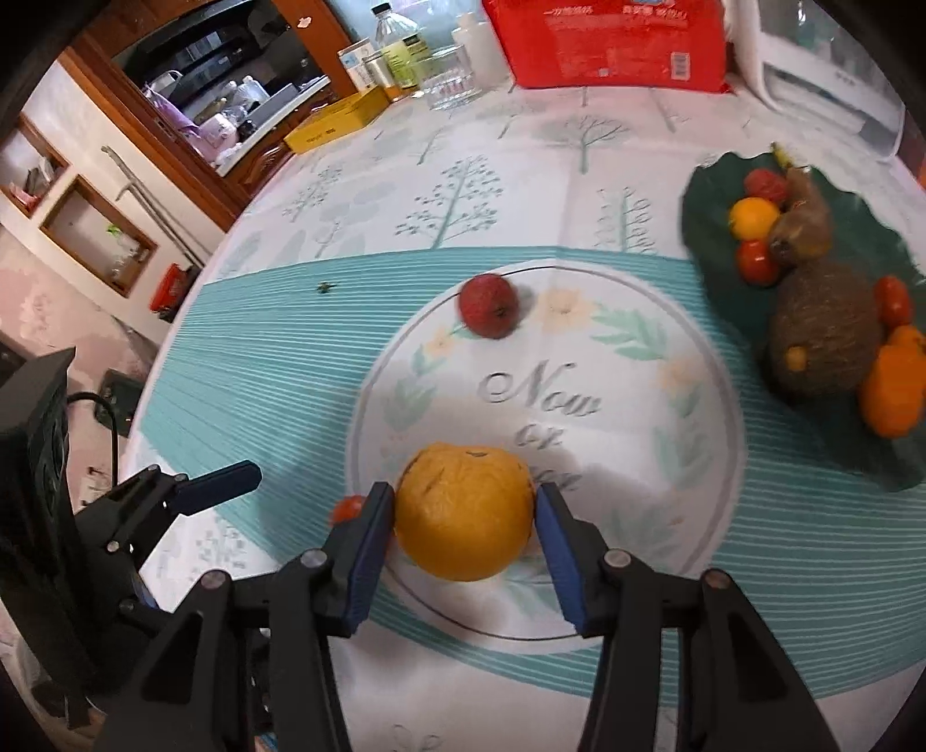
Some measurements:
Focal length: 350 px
At what distance from the camera does the orange appear, in mm? Digits only.

109

What's the z-distance of the red lychee-like fruit from the camera, in mm? Digits only.

167

I'm about to grab the red lychee-like fruit. How wide is it, in mm? Digits only.

32

How far back from the lens is the dark green leaf-shaped dish, in mm? Digits only.

148

